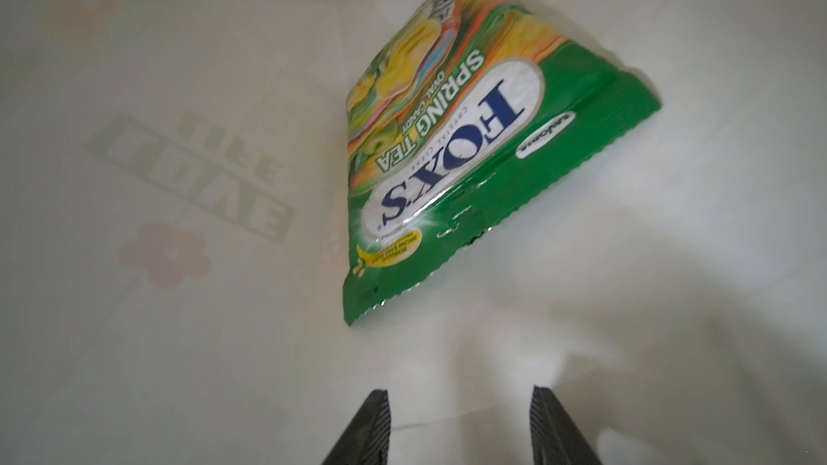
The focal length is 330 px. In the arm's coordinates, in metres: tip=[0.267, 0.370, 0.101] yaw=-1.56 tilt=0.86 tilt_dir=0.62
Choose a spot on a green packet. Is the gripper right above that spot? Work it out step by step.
Green packet: pixel (483, 104)
Going straight down, the gripper lands at: (493, 387)
Gap right in the picture ≈ 0.001 m
Gap up in the picture ≈ 0.097 m
Picture right, in the arm's axes = (cos(yaw), sin(yaw)) = (cos(-1.56), sin(-1.56)) = (0.011, -1.000)
Picture up, in the arm's axes = (-sin(yaw), cos(yaw)) = (1.000, 0.011)
Move = gap right × picture right + gap up × picture up = 0.001 × (0.011, -1.000) + 0.097 × (1.000, 0.011) = (0.097, 0.000) m
Target = tip + move = (0.267, 0.370) + (0.097, 0.000) = (0.364, 0.370) m
Length of the move = √(0.097² + 0.000²) = 0.097 m
Lined up (within 0.02 m)? 0.097 ≥ 0.02, so no
